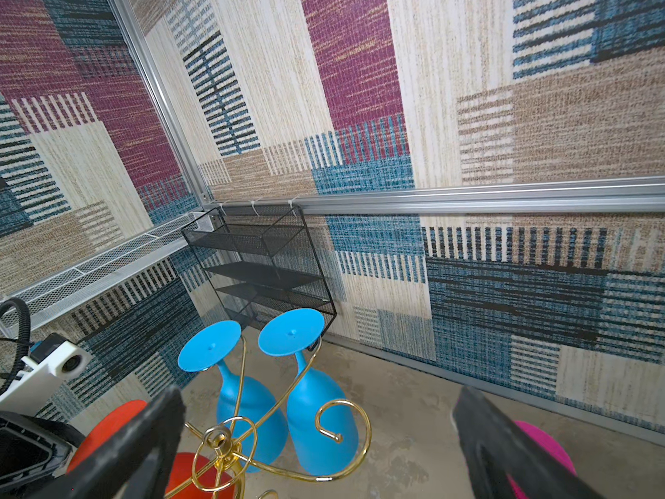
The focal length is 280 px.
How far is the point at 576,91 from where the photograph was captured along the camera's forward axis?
336 millimetres

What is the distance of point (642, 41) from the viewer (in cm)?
29.5

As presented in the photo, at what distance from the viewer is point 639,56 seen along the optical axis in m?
0.301

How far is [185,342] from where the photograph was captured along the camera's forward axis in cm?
83.8

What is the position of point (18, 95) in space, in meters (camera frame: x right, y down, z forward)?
(-0.628, -0.289, 0.530)

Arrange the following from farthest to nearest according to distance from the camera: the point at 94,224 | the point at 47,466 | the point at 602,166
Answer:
the point at 94,224
the point at 602,166
the point at 47,466

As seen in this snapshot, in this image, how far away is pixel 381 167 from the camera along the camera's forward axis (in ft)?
1.672

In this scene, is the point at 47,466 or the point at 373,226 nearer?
the point at 47,466

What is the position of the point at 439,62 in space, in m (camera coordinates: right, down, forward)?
(0.145, -0.238, 0.387)

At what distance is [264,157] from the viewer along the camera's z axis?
2.114 feet

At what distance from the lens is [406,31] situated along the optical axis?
387 millimetres

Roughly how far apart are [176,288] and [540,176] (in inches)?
34.43

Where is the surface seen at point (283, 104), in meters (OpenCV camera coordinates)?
(-0.096, -0.267, 0.544)

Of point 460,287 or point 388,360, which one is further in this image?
point 388,360

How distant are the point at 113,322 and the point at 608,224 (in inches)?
38.78

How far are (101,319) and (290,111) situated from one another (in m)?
0.647

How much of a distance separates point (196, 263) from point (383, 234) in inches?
23.42

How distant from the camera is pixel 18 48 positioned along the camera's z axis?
527 millimetres

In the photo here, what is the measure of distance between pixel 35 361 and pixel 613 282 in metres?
0.742

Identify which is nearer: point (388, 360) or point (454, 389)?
point (454, 389)

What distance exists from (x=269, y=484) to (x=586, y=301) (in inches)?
23.61

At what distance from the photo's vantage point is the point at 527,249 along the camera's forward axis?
454mm

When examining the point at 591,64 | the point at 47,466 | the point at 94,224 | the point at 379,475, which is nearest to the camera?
the point at 47,466
